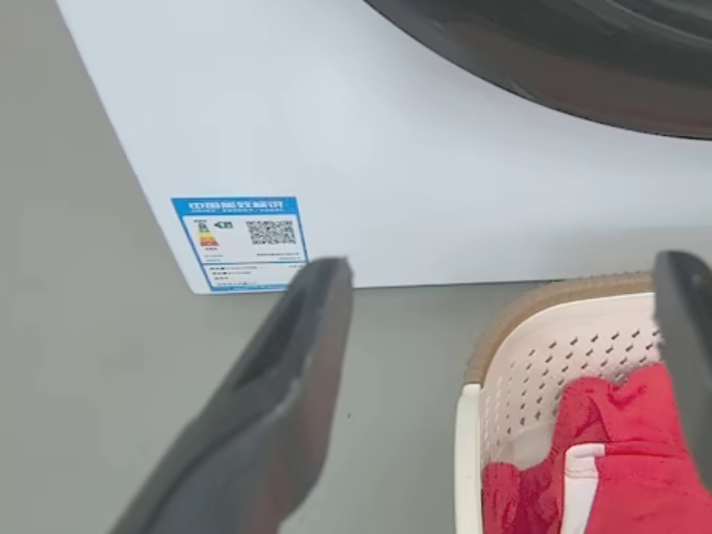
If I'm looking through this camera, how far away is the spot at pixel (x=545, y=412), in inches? 18.4 in
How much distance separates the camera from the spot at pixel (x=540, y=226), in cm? 46.2 cm
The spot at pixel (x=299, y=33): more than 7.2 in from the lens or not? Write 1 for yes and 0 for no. 1
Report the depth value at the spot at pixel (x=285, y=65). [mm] 345 mm
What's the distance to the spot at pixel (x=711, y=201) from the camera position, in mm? 430 mm
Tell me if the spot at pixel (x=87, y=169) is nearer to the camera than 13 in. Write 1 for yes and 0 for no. 0
